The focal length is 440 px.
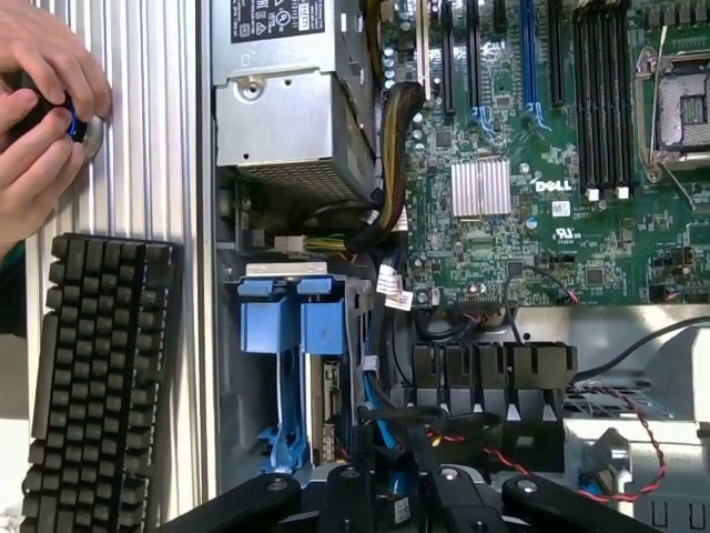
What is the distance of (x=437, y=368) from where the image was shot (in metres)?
0.271

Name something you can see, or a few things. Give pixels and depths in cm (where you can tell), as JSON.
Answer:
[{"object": "motherboard", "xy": [521, 122], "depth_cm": 33.5}, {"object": "slatted table", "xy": [144, 111], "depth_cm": 42.0}, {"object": "keyboard", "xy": [95, 366], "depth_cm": 38.2}, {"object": "blue cable", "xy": [383, 431]}]

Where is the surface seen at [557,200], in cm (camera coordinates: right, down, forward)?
(15.4, -5.4, 33.0)

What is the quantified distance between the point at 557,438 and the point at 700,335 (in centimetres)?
9.7

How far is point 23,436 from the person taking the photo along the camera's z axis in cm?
54.7

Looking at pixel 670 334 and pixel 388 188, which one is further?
pixel 670 334

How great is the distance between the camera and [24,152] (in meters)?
0.362

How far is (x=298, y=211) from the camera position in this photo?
1.011ft

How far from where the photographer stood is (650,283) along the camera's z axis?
317 millimetres

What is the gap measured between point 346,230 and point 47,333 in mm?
293

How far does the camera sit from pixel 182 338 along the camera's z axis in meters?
0.405

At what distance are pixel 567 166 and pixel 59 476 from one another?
19.94 inches

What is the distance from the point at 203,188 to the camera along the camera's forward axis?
22.0cm

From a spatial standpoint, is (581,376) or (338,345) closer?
(338,345)

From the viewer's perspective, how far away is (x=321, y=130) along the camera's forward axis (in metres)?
0.215

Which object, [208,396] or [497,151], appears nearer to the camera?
[208,396]

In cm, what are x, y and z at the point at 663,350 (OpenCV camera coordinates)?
(19.3, 4.9, 27.0)

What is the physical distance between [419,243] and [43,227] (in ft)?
1.226
